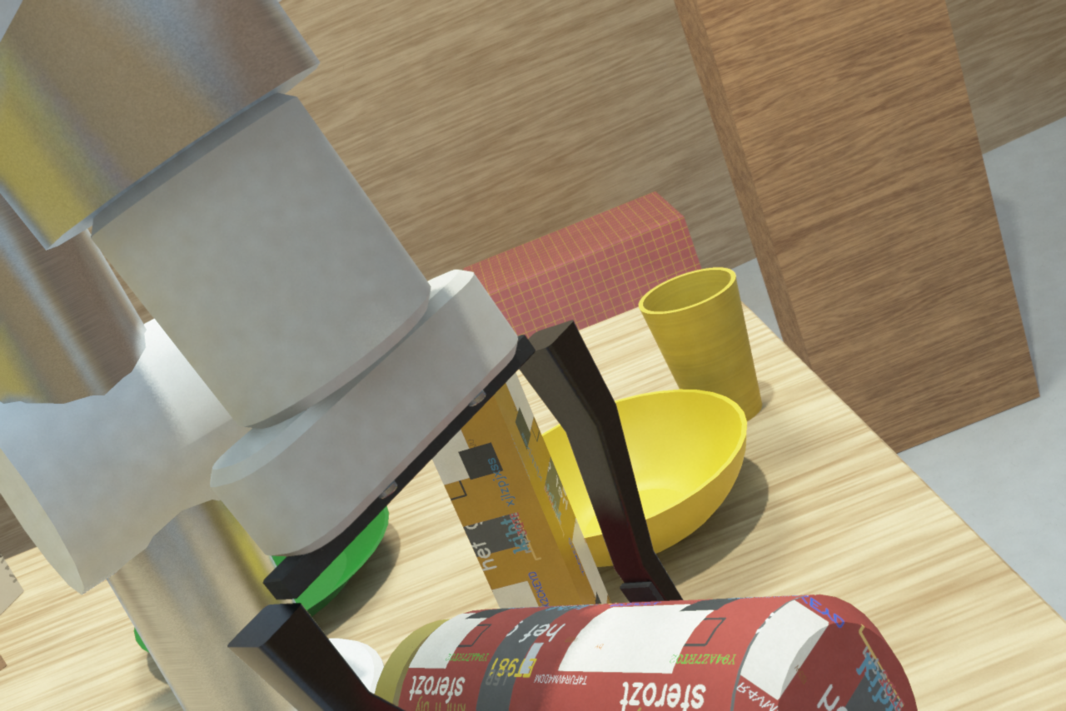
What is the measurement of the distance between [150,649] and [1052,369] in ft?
7.633

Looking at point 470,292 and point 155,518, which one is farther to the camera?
point 155,518

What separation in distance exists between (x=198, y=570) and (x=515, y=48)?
3.046 m

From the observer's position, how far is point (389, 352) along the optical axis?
10.39 inches

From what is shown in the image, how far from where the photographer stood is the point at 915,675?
512mm

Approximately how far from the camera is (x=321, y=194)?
9.72 inches

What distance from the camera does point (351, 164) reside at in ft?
11.134

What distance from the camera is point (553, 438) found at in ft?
2.514

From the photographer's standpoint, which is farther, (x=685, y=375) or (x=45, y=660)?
(x=45, y=660)

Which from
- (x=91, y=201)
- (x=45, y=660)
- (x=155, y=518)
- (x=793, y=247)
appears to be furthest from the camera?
(x=793, y=247)

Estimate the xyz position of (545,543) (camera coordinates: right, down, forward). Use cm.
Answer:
(0.6, 8.7, 54.4)

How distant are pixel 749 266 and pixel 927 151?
60.06 inches

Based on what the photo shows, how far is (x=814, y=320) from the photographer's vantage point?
2302 mm

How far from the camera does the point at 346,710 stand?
0.249m

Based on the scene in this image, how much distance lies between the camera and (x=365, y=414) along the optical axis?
0.841 ft

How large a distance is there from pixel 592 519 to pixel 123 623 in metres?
0.368

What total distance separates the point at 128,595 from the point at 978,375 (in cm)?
213.7

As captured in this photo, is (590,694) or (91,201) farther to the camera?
(590,694)

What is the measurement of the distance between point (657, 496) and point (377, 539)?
18.7 cm

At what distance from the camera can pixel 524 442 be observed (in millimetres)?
541

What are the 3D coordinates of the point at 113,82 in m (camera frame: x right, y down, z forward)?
(-0.079, -0.051, 0.220)

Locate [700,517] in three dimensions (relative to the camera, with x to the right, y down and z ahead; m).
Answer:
(0.092, 0.089, 0.643)

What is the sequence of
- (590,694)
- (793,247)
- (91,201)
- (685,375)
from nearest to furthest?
1. (91,201)
2. (590,694)
3. (685,375)
4. (793,247)
